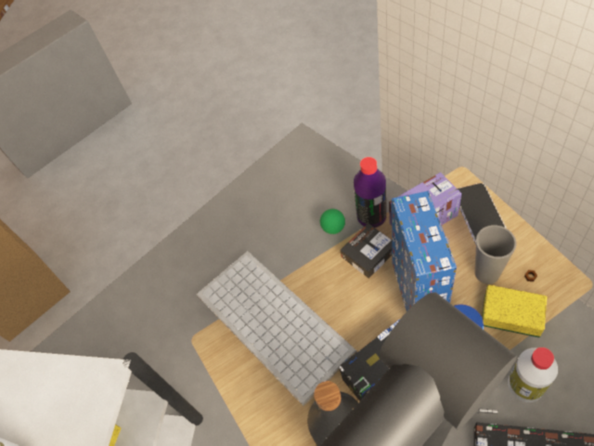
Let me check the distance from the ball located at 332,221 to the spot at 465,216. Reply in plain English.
Straight line: 264 mm.
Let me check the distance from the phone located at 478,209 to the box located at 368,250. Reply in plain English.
Straight line: 243 mm.
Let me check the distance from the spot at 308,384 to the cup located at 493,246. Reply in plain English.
Straight line: 409 mm.
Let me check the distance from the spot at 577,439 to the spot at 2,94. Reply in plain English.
Straight line: 2286 mm.
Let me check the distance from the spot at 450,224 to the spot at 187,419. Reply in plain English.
Straight line: 603 mm.
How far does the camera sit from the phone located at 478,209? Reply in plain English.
Approximately 1102 mm.
